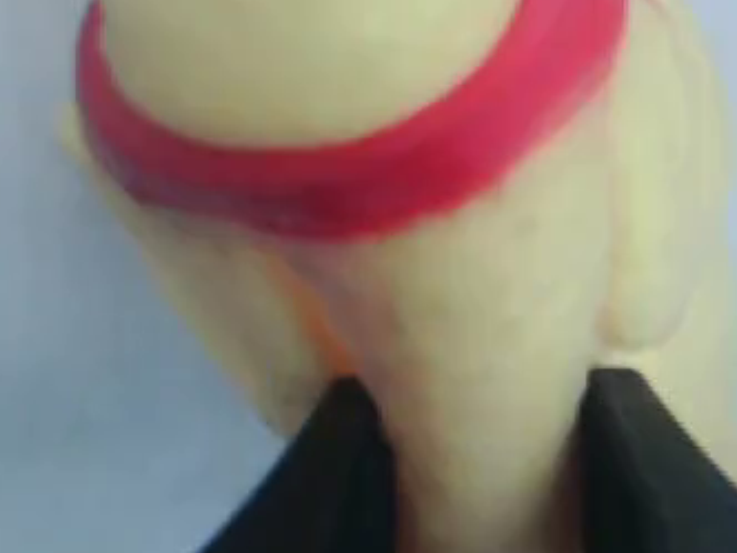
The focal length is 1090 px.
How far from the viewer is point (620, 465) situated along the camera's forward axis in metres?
0.096

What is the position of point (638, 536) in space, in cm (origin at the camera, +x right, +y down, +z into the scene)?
(2.2, 2.1, 8.9)

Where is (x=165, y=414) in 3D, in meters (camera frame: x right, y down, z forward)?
(-0.042, 0.028, 0.240)

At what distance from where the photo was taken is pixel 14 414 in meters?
0.230

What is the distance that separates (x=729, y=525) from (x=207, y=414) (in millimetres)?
171

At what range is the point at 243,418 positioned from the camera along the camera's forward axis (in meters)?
0.247

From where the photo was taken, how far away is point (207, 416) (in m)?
0.244

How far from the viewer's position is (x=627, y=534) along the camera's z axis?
9.4 centimetres

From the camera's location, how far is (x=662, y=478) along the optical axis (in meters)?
0.092

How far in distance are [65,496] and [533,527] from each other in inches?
6.45

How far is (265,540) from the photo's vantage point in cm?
8.8

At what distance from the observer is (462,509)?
0.389 ft

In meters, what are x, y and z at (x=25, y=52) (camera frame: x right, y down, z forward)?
(-0.048, -0.032, 0.159)

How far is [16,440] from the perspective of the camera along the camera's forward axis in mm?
238

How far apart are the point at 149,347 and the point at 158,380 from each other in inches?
0.47
